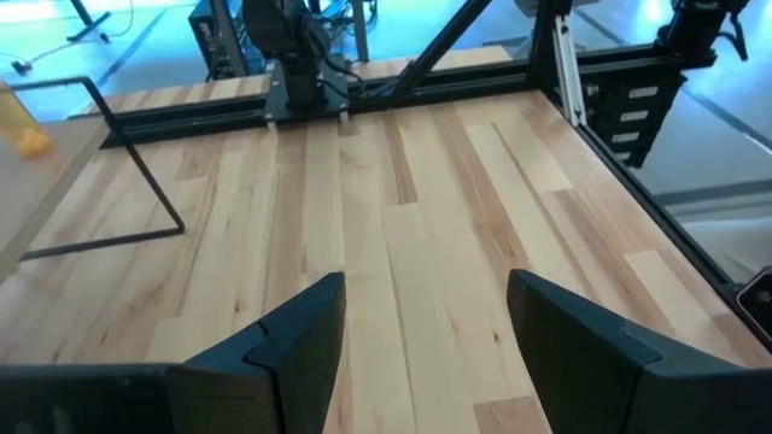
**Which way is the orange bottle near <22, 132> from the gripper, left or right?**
left

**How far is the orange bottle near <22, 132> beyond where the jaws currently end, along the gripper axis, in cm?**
about 19.6 centimetres

